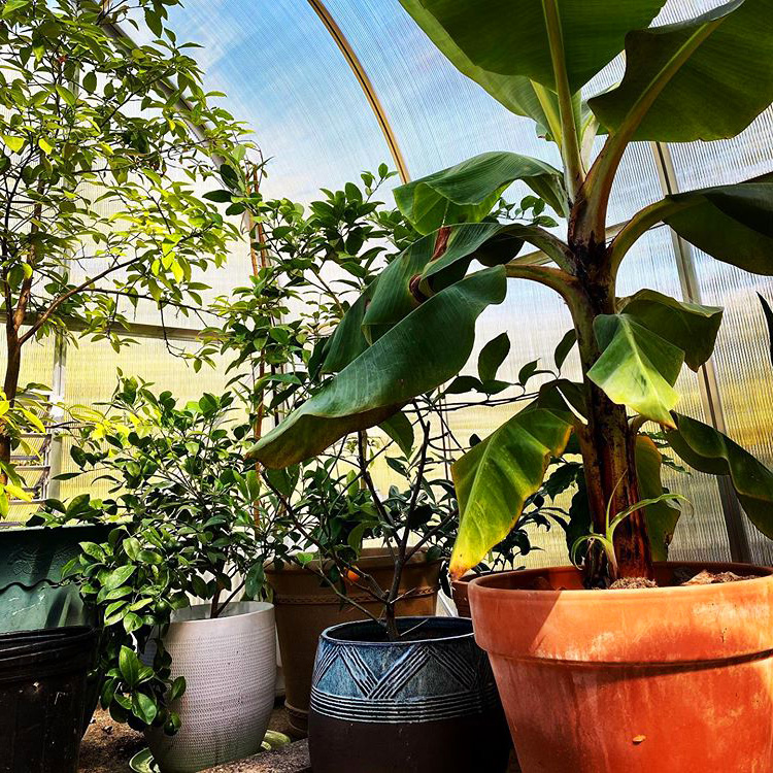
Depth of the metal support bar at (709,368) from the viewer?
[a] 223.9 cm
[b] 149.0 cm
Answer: a
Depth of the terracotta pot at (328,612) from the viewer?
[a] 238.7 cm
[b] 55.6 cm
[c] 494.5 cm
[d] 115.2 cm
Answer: a
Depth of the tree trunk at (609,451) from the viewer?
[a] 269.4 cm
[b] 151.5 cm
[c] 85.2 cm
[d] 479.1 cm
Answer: b
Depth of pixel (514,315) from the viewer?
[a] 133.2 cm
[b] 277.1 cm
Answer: b
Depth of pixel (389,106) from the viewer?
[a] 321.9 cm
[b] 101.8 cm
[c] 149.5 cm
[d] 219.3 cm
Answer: a
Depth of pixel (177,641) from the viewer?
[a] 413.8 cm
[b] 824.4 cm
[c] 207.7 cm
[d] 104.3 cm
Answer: c
